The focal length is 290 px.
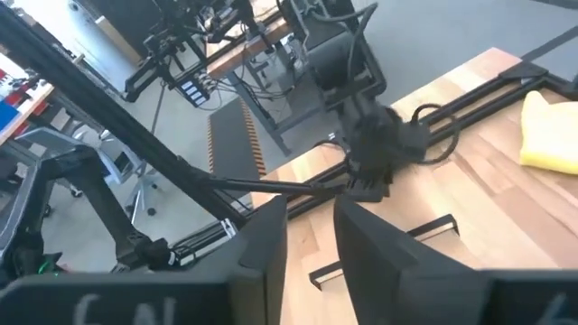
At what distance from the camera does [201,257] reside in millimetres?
789

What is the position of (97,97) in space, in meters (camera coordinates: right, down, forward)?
(-0.283, -0.099, 0.445)

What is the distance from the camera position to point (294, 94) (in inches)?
100.17

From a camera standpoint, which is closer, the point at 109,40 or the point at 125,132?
the point at 125,132

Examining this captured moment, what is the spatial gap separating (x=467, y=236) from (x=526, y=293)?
0.560 meters

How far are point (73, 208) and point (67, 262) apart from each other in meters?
1.038

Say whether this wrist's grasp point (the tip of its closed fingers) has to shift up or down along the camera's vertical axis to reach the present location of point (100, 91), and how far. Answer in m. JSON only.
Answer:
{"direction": "up", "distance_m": 0.126}

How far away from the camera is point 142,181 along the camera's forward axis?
297.2 cm

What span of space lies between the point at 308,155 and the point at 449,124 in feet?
1.177

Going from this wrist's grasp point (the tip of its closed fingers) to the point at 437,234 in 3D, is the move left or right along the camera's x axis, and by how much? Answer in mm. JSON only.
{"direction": "right", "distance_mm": 183}

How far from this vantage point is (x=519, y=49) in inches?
71.13

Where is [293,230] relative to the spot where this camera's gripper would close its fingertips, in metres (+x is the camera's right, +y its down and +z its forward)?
(0.006, 0.140, 0.596)

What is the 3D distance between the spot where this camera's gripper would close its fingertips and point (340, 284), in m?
0.341

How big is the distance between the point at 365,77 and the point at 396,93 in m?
1.886

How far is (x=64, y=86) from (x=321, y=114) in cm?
212.5

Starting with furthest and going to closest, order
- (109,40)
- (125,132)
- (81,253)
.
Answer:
1. (109,40)
2. (81,253)
3. (125,132)

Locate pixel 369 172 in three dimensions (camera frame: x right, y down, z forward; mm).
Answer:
(121, 14, 433)

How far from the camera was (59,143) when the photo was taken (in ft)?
7.381

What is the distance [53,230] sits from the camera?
3.686m

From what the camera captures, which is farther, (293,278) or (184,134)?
(184,134)

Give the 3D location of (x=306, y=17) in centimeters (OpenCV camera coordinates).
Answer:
(3.0, -21.3, 43.7)

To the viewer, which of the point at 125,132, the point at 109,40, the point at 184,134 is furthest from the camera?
the point at 109,40

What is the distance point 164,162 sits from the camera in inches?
21.46

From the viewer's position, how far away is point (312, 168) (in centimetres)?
80.5

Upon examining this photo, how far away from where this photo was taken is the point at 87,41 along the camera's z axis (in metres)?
5.152

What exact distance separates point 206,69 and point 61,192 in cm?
392.8

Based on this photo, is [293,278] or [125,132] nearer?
[125,132]
